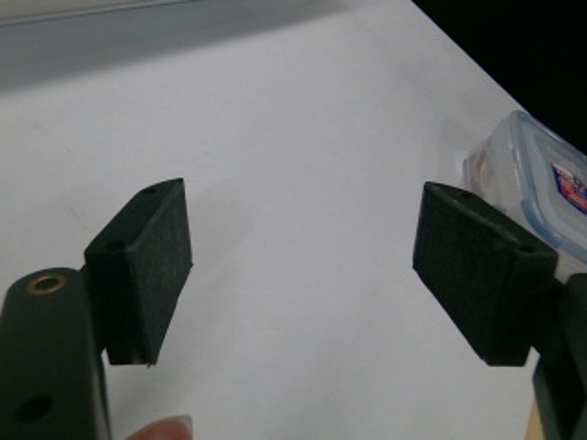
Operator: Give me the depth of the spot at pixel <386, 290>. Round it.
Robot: about 21 centimetres
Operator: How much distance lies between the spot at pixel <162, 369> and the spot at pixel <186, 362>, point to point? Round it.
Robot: about 1 centimetre
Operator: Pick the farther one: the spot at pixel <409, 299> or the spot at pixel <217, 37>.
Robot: the spot at pixel <217, 37>
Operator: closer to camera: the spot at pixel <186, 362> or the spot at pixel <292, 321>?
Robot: the spot at pixel <186, 362>
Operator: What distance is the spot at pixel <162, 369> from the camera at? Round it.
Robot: about 14 centimetres
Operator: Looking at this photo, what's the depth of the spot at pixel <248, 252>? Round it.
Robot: about 18 centimetres
